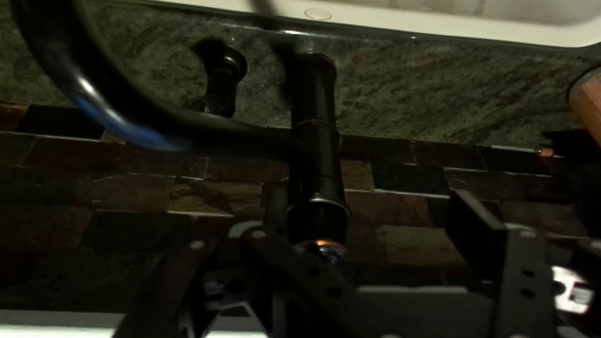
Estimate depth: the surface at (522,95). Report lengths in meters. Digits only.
0.456
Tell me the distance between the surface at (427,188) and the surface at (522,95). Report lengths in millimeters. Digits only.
163
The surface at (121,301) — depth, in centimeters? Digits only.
32.6
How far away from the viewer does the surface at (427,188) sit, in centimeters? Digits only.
45.7
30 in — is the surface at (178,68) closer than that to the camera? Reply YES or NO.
YES
